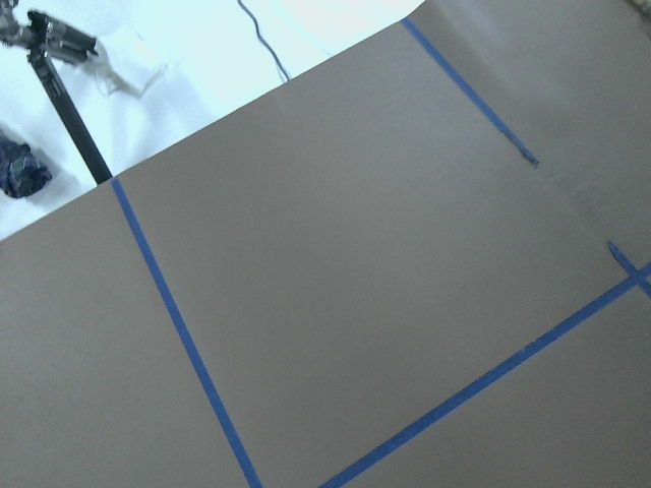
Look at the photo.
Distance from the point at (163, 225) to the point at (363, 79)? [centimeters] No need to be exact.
28 cm
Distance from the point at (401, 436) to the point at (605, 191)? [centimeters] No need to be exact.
32 cm
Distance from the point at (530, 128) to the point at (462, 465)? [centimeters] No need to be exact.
35 cm
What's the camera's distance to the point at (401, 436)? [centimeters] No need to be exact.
42 cm
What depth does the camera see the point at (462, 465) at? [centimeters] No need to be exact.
40 cm
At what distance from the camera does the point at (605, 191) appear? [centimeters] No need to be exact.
48 cm
